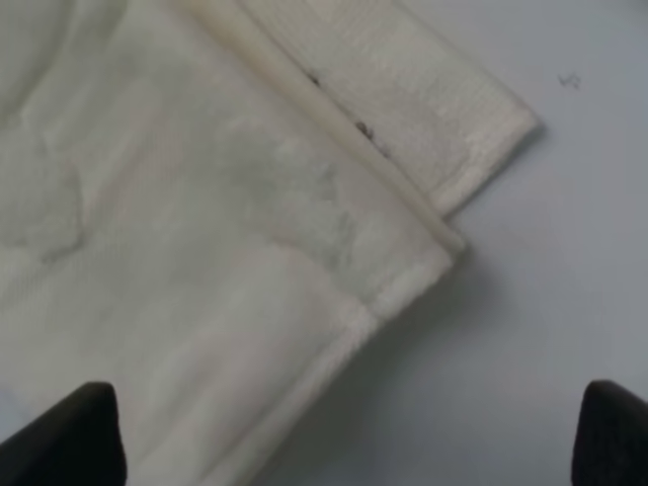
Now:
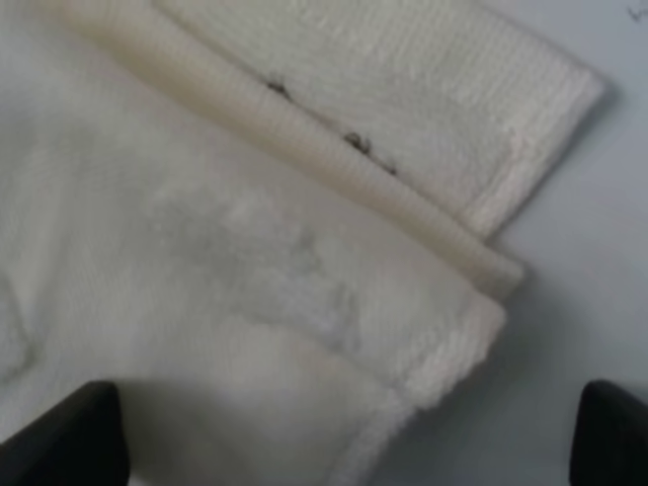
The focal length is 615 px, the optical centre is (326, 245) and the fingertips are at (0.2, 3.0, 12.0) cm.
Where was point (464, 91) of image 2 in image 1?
[444, 109]
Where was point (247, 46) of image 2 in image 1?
[298, 46]
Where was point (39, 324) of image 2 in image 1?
[94, 217]
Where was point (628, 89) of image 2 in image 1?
[552, 129]
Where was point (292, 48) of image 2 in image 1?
[330, 54]
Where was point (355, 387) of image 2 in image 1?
[335, 304]
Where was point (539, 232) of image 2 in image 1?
[479, 219]
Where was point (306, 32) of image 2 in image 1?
[342, 46]
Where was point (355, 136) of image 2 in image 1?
[363, 125]
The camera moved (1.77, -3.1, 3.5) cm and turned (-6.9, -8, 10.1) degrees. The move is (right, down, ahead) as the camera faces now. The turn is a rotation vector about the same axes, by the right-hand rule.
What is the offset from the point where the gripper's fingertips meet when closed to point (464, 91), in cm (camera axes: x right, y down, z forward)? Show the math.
Match in image 1: (444, 109)
Lens distortion: small
With the camera's turn undone = (444, 109) rotated by (6.9, 8, -10.1) degrees = (507, -6)
Parallax in y = -6 - 91 = -97 px
Pixels from centre = -6 - 245 = -251 px
Depth = (focal length * move down - pixels from centre * move ahead) / parallax = (615 * (-3.1) - (-251) * 3.5) / (-97) = (-1906.5 - (-878.5)) / (-97) = -1028 / (-97) = 10.6 cm
Right of the camera = (x - centre x) * depth / focal length = (464 - 326) * 10.6 / 615 = 2.4 cm
Down from the camera = (y - centre y) * depth / focal length = (91 - 245) * 10.6 / 615 = -2.7 cm
From the fingertips = (right, down, depth) - fingertips = (2.4, -2.7, 10.6) - (0.2, 3.0, 12.0) = (2.2, -5.7, -1.4) cm
Between the fingers? no
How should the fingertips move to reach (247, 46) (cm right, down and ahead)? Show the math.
Match in image 1: (298, 46)
Lens distortion: small
With the camera's turn undone = (298, 46) rotated by (6.9, 8, -10.1) degrees = (341, -38)
Parallax in x = 341 - 247 = 94 px
Pixels from centre = 341 - 326 = 15 px
Depth = (focal length * move right - pixels from centre * move ahead) / parallax = (615 * 1.77 - 15 * 3.5) / 94 = (1088.55 - 52.5) / 94 = 1036.05 / 94 = 11.0 cm
Right of the camera = (x - centre x) * depth / focal length = (247 - 326) * 11.0 / 615 = -1.4 cm
Down from the camera = (y - centre y) * depth / focal length = (46 - 245) * 11.0 / 615 = -3.6 cm
From the fingertips = (right, down, depth) - fingertips = (-1.4, -3.6, 11.0) - (0.2, 3.0, 12.0) = (-1.6, -6.6, -1.0) cm
Between the fingers? no
